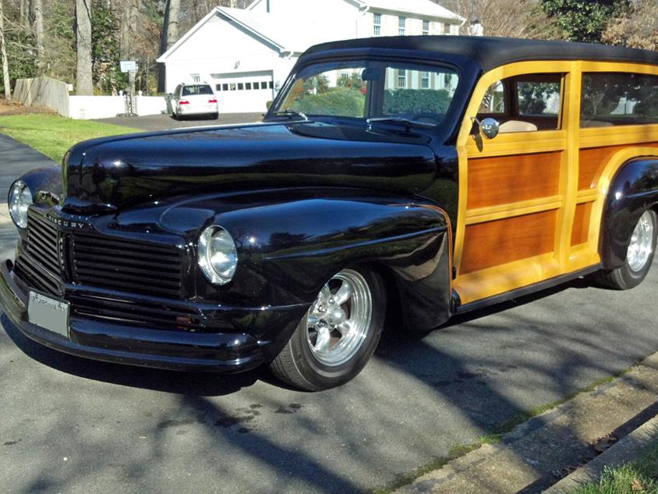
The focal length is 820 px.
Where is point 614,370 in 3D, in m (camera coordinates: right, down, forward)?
(1.68, 0.73, 4.79)

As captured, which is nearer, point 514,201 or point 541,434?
point 541,434

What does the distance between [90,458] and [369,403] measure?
1.41m

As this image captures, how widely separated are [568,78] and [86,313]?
11.6 feet

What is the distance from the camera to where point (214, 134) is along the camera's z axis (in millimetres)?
4630

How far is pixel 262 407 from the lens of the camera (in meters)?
4.17

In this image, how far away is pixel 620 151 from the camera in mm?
6053

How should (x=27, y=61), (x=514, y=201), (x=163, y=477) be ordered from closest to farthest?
(x=163, y=477), (x=514, y=201), (x=27, y=61)

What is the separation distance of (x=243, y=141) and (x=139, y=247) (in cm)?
91

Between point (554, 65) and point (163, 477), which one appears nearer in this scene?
point (163, 477)

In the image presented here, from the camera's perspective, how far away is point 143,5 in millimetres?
60228

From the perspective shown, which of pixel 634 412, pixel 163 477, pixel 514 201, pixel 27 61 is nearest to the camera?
pixel 163 477

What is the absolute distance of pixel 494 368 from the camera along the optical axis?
4767 millimetres

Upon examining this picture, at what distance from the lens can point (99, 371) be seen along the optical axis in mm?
4634

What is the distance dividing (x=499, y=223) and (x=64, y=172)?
261cm

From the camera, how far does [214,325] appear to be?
146 inches

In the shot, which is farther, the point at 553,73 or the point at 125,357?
the point at 553,73

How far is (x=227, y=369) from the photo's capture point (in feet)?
12.2

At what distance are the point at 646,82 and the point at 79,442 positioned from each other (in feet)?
16.4

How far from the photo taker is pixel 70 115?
35515 millimetres

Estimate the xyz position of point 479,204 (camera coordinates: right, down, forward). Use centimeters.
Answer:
(91, -26, 497)

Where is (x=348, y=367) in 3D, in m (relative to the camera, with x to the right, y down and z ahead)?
(0.10, 0.64, 4.37)

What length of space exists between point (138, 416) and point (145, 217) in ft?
3.20
